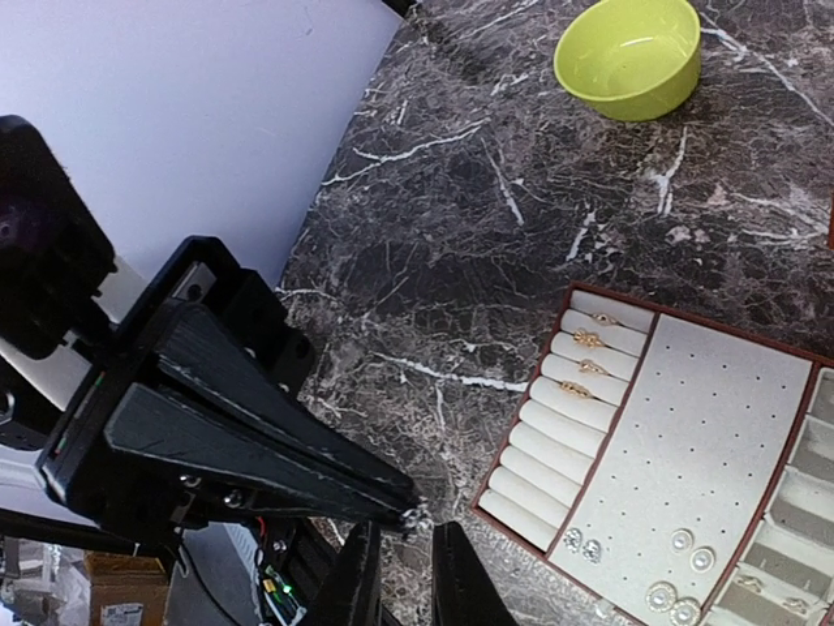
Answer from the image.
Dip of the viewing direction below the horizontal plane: 42 degrees
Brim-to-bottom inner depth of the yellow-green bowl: 1.6 inches
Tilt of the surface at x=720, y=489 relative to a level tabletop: 1 degree
